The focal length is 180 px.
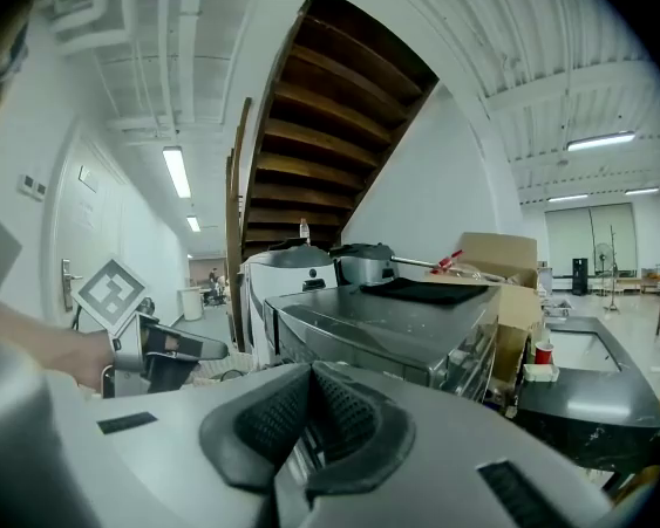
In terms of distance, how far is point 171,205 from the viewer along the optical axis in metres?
2.79

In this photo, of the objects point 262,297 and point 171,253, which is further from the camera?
point 171,253

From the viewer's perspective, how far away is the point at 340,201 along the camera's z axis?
6.454 ft

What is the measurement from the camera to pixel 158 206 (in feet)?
7.71

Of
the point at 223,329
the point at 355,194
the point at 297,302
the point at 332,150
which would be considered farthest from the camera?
the point at 223,329

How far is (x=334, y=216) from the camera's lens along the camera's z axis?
86.13 inches

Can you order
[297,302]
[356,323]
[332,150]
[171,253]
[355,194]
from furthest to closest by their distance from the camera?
[171,253]
[355,194]
[332,150]
[297,302]
[356,323]

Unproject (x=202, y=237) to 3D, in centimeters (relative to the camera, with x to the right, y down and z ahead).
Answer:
(-304.5, -68.7, 363.6)

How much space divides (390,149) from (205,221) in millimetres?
4241

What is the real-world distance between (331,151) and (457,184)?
42.59 inches

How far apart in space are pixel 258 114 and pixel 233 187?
0.91 m

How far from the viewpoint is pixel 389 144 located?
5.076 feet

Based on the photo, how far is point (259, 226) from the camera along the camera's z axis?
179.7 cm

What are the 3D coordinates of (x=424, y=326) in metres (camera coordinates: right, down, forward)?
(0.141, 0.089, 0.238)

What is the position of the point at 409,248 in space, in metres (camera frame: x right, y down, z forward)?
(0.746, -0.147, 1.603)

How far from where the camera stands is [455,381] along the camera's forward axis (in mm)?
167

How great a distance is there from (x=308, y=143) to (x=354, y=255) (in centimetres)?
97.0

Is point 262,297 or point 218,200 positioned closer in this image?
point 262,297

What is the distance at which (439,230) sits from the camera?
1.39 metres

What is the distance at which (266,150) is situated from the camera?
4.102ft

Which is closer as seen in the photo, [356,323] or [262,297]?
[356,323]

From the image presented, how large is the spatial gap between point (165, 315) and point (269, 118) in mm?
3395

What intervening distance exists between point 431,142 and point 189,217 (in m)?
4.05
